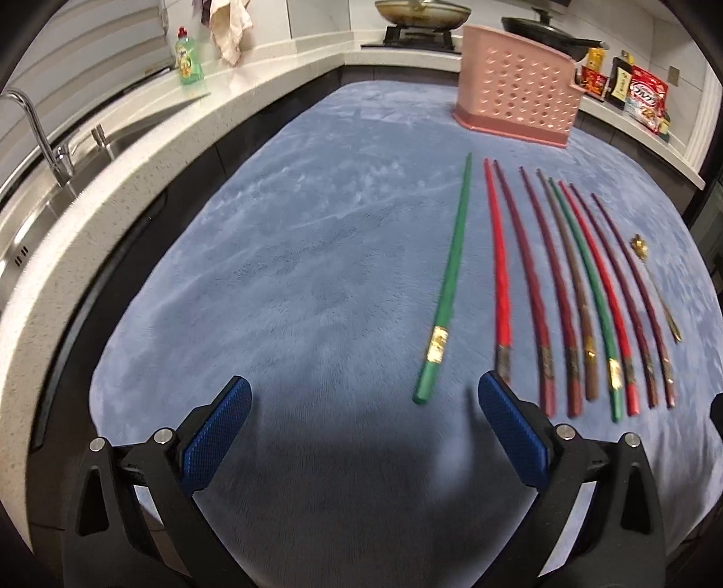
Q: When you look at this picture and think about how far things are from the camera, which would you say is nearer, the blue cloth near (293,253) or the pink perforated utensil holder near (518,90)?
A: The blue cloth
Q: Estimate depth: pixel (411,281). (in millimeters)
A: 160 millimeters
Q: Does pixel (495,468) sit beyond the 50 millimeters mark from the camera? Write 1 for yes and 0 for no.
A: 1
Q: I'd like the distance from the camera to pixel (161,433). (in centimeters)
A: 6.3 centimeters
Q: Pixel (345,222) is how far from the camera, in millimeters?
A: 189 millimeters
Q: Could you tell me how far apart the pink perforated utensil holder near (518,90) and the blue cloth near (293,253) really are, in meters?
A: 0.331 meters
